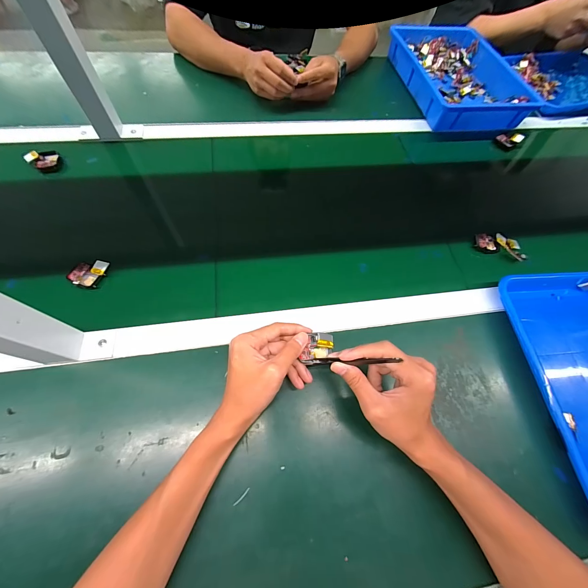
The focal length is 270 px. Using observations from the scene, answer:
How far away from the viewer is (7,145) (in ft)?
1.690

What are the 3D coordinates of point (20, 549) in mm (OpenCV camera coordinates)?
(-276, 258, 270)

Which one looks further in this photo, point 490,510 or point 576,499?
point 576,499

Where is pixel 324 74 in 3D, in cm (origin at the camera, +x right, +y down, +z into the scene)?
(6.4, -46.1, 56.3)

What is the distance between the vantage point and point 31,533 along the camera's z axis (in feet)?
0.903

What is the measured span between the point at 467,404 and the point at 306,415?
221 millimetres

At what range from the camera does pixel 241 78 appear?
2.014ft

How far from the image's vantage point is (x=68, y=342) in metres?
0.331

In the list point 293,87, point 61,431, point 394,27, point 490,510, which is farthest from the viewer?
point 394,27

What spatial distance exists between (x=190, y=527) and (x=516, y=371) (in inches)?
18.48

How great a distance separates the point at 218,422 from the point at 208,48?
76.5 centimetres

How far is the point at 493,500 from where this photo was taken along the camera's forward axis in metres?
0.265

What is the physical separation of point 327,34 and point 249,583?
3.919 feet

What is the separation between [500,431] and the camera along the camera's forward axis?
35.4 centimetres

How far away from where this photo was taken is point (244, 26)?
29.28 inches

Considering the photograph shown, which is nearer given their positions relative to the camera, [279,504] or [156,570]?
[156,570]

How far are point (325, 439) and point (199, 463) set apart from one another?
0.149m

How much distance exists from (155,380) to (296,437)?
0.194m

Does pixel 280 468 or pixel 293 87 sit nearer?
pixel 280 468

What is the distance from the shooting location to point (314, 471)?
315 millimetres

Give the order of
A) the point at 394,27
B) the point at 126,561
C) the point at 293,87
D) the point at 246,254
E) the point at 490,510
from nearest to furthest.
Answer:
the point at 126,561 → the point at 490,510 → the point at 293,87 → the point at 394,27 → the point at 246,254

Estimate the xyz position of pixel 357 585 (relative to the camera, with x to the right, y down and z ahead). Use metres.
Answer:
(0.066, 0.303, 0.278)

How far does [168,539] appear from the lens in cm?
24.4
